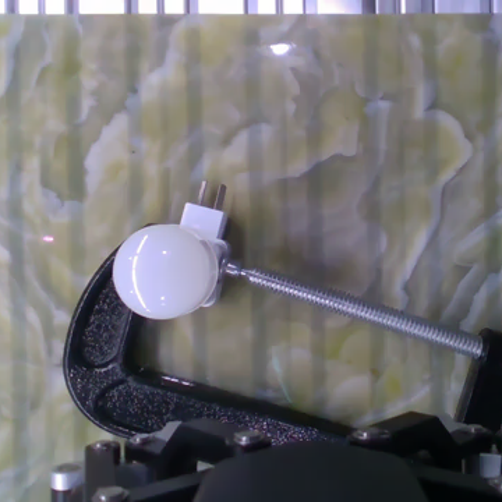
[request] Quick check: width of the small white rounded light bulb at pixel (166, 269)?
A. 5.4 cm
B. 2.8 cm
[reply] A
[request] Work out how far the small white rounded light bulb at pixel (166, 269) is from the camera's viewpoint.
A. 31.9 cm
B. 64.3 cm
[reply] A
